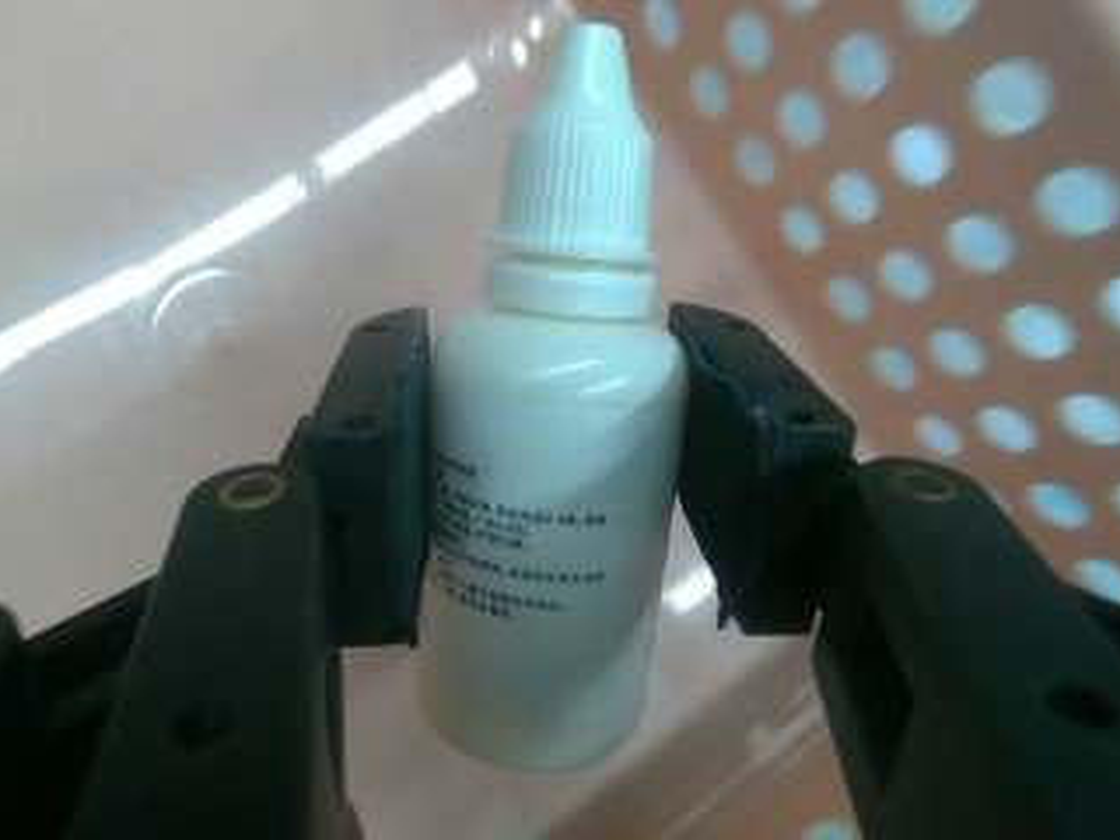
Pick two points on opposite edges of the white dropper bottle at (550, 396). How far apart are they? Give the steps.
True size ≈ 3.2 cm
Opposite edges: (436, 387), (683, 408)
Size in the image = √((683 - 436)² + (408 - 387)²) = 248 px
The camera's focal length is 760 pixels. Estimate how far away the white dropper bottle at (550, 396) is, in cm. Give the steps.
Depth = focal length · true size / size in the image = 760 · 3.2 / 248 = 9.8 cm
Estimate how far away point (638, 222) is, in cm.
9.6
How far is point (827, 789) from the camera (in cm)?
13.9
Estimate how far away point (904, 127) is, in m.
0.106
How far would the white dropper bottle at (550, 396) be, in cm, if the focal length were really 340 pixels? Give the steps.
Depth = focal length · true size / size in the image = 340 · 3.2 / 248 = 4.4 cm
